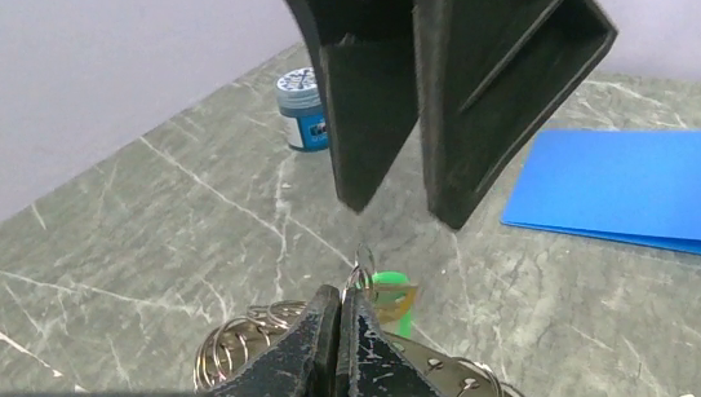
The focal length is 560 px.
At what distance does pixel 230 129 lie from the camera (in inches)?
27.02

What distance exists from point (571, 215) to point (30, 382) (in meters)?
0.43

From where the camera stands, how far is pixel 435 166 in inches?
6.63

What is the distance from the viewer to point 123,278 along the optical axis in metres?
0.48

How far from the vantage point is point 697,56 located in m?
0.65

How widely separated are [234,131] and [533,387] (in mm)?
473

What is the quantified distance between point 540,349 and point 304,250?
0.21m

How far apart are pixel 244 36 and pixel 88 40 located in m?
0.24

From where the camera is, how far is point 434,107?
0.545 feet

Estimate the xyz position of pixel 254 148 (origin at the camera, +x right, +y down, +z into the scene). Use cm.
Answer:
(-10.8, -5.6, 63.9)

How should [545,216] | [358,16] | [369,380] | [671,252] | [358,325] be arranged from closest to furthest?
1. [369,380]
2. [358,325]
3. [358,16]
4. [671,252]
5. [545,216]

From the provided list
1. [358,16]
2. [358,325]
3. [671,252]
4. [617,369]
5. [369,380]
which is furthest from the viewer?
[671,252]

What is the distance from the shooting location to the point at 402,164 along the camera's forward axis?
560mm

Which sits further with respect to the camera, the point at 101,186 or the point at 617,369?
the point at 101,186

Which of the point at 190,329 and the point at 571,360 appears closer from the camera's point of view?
the point at 571,360

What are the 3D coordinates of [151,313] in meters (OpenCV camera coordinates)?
(-0.157, 0.091, 0.440)

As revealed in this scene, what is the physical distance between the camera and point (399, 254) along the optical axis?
450 mm

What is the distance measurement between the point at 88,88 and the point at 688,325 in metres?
0.63

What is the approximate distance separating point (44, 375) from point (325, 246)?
0.23 meters

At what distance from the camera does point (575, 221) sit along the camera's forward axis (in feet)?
1.45

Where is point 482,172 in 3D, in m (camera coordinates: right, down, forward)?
(0.042, -0.008, 0.176)

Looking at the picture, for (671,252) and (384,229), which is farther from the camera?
(384,229)

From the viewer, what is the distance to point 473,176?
174 mm
